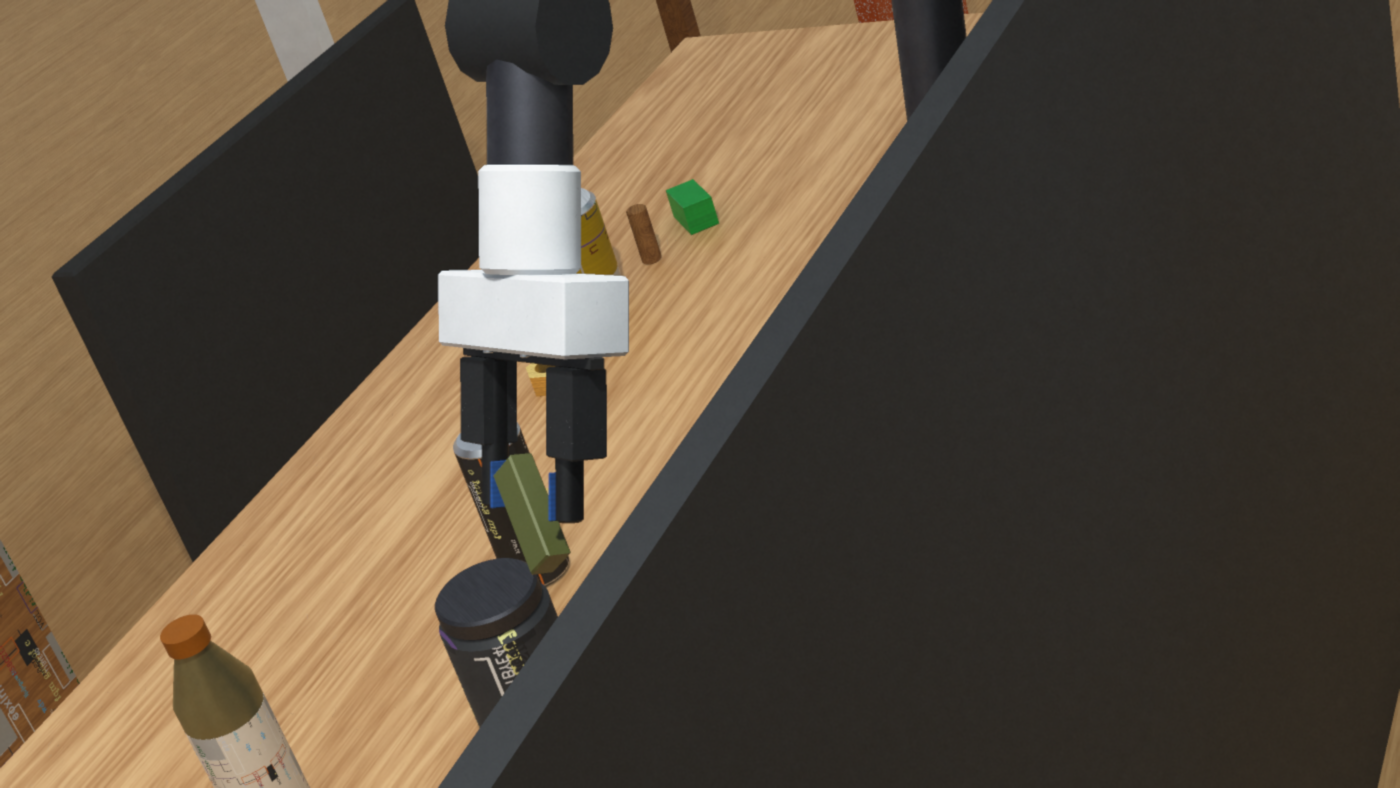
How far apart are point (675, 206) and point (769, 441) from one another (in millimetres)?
1198

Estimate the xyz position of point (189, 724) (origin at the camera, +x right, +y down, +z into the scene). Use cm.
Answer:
(-33.6, 21.8, 131.6)

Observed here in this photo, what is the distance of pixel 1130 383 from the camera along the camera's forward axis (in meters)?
1.298

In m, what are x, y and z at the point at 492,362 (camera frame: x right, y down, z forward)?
(-0.109, -0.017, 1.051)

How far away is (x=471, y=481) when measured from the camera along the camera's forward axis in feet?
4.929

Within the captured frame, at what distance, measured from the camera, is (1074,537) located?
1201mm

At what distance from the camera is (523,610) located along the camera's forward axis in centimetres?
129.9

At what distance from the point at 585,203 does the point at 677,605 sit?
1.128 metres

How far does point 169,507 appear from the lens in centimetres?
274.2

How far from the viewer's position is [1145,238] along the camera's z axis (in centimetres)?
132.4

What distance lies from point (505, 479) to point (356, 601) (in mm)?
602

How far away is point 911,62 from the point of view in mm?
1275

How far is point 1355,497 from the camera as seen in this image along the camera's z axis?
197.1cm

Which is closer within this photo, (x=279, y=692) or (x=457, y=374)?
(x=279, y=692)

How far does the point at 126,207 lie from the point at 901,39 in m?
3.568

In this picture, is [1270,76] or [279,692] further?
[1270,76]

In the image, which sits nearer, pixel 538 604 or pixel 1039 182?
pixel 1039 182
